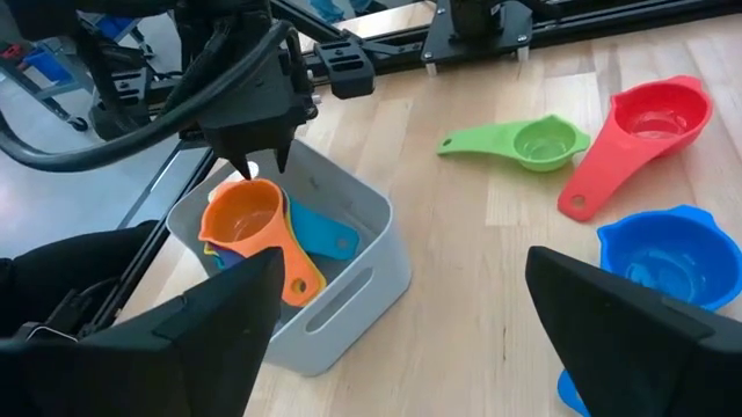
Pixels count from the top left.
<question>Turn the image a quarter turn counterclockwise. Which of the blue cup @ (655, 255) or the red cup @ (649, 122) would then be further left?</question>
<answer>the red cup</answer>
<question>If someone who confuses left with right were asked to point at the object on the right here, which would they point at, the red cup @ (649, 122) or the green cup @ (523, 146)?</question>
<answer>the green cup</answer>
<question>When the red cup @ (649, 122) is dragged toward the photo's centre, which side of it leads, right or left?</question>
<answer>left</answer>
<question>If this photo were printed on thin paper, held up to a light and viewed from the back, on which side would the green cup @ (523, 146) be: left or right?</question>
<answer>left</answer>
